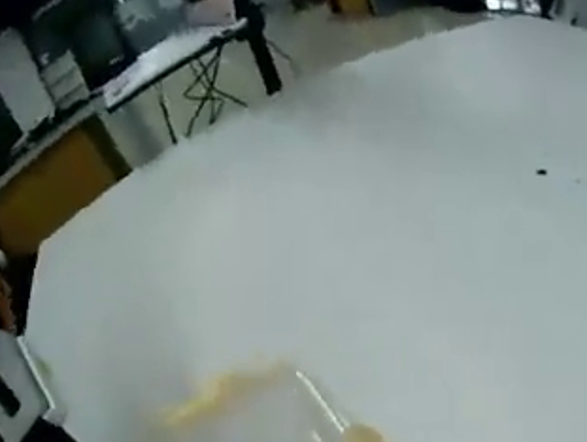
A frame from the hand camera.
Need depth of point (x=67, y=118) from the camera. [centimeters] 177.1
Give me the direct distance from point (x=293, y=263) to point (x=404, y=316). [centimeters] 11.3
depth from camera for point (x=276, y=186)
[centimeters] 44.6
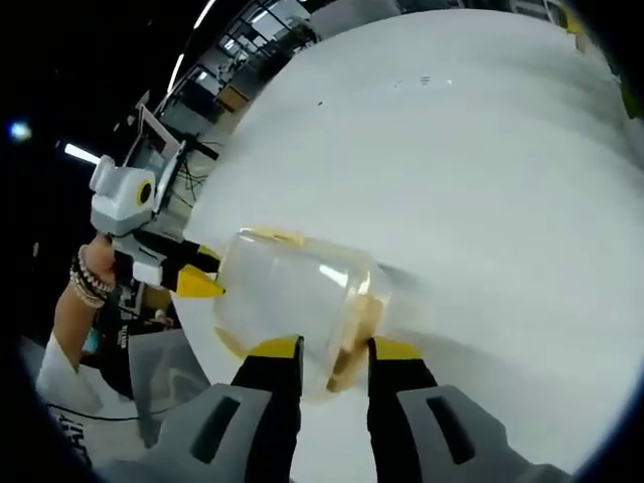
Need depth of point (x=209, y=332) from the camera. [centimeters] 33.3
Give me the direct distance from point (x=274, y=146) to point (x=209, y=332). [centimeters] 39.3
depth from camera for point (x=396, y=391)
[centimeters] 6.1
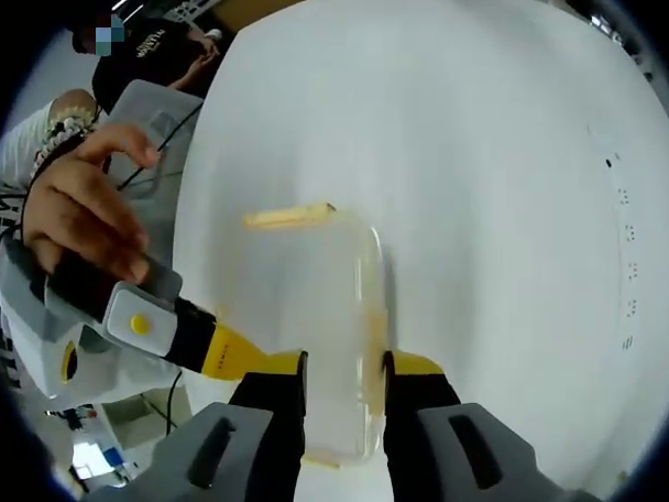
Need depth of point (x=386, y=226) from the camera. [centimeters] 18.9
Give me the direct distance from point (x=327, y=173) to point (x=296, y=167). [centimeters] 3.6
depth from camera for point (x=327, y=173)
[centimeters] 21.2
